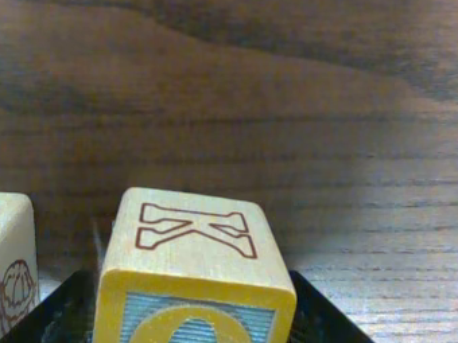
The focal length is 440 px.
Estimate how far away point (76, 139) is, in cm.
8.9
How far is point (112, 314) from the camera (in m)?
0.069
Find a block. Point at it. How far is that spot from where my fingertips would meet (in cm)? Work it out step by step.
Where the fingertips would meet: at (177, 296), depth ≈ 9.5 cm
Block: at (195, 304), depth ≈ 6.8 cm
Forward = object depth - fingertip depth = 6.8 - 9.5 = -2.7 cm
Right of the fingertips ≈ 0.3 cm
Down from the fingertips ≈ -0.8 cm
Total distance = √(forward² + right² + down²) = √((-2.7)² + 0.3² + (-0.8)²) = 2.8 cm
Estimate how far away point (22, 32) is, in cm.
8.2
